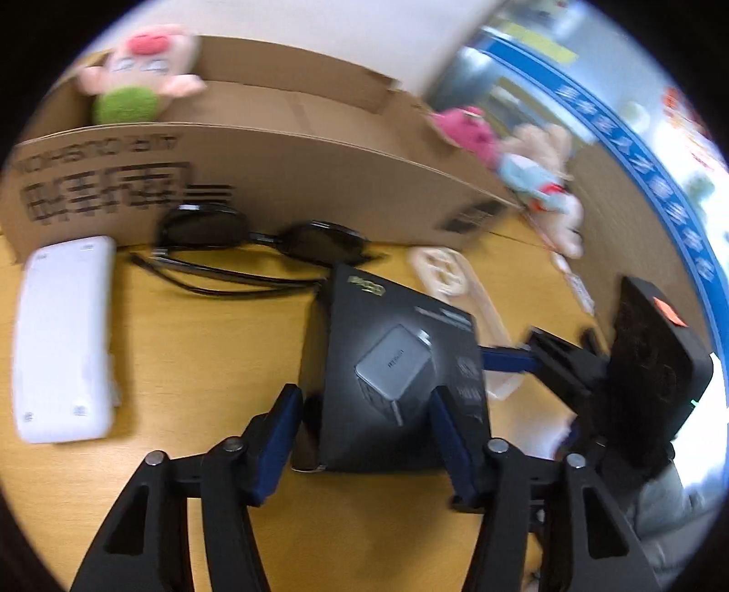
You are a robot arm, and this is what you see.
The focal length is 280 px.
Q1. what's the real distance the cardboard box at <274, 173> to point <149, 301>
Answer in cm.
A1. 9.5 cm

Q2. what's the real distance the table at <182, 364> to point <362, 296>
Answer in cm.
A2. 9.9 cm

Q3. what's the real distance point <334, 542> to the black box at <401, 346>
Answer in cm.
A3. 11.0 cm

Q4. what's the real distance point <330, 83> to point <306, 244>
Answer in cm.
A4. 37.3 cm

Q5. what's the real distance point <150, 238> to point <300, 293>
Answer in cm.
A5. 10.1 cm

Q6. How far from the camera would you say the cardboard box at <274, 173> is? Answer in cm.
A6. 12.3 cm

